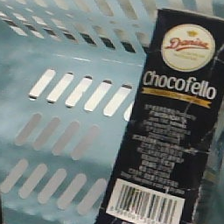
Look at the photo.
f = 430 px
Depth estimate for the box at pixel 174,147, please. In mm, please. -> 175 mm
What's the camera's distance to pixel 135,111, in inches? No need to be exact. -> 7 in
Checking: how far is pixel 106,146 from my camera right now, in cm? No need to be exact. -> 36 cm
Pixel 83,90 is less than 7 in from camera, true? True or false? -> false
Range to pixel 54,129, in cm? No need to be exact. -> 38 cm
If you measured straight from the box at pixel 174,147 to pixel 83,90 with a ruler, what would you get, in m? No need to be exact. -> 0.21 m
